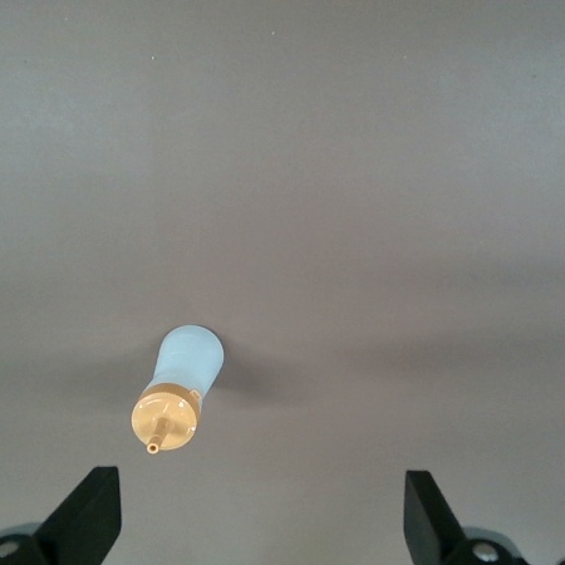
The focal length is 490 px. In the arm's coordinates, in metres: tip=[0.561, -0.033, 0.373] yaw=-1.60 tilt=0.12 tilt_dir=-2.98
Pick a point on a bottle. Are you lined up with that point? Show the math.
Bottle: at (165, 419)
Where the gripper would land: (276, 279)
Error right in the picture ≈ -0.091 m
Error up in the picture ≈ -0.084 m
Picture right, in the arm's axes = (cos(yaw), sin(yaw)) = (cos(-1.60), sin(-1.60)) = (-0.029, -1.000)
Picture up, in the arm's axes = (-sin(yaw), cos(yaw)) = (1.000, -0.029)
Move = error right · picture right + error up · picture up = -0.091 · (-0.029, -1.000) + (-0.084) · (1.000, -0.029) = (-0.081, 0.093) m
New position = tip + move = (0.561, -0.033) + (-0.081, 0.093) = (0.480, 0.060) m
Distance to move = √((-0.081)² + 0.093²) = 0.123 m
Lined up (within 0.02 m)? 0.123 ≥ 0.02, so no
